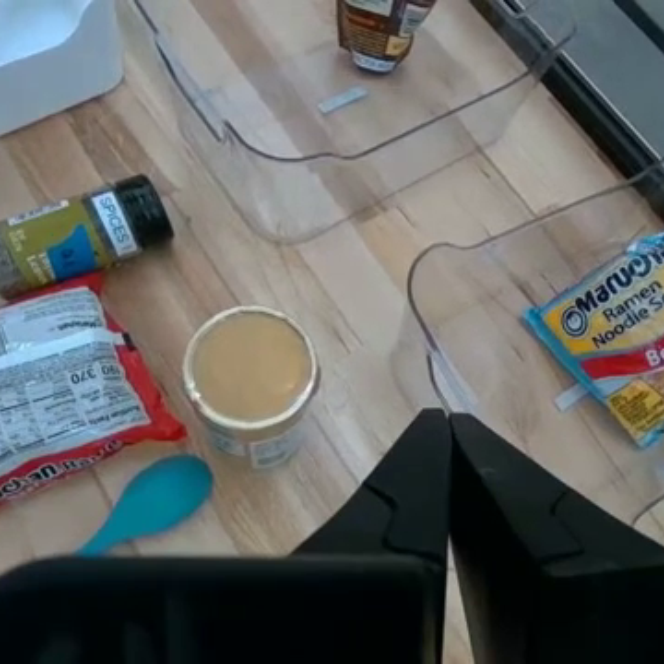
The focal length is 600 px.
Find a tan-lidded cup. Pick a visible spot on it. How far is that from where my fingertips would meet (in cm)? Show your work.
Where the fingertips would meet: pixel (450, 435), depth ≈ 10.9 cm
Tan-lidded cup: pixel (249, 377), depth ≈ 26.3 cm
Ahead = object depth - fingertip depth = 26.3 - 10.9 = 15.4 cm
Right of the fingertips ≈ -7.3 cm
Down from the fingertips ≈ 0.1 cm
Distance = √(ahead² + right² + down²) = √(15.4² + (-7.3)² + 0.1²) = 17.0 cm
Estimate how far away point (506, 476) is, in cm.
7.8
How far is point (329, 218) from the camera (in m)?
0.42
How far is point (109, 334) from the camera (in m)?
0.35
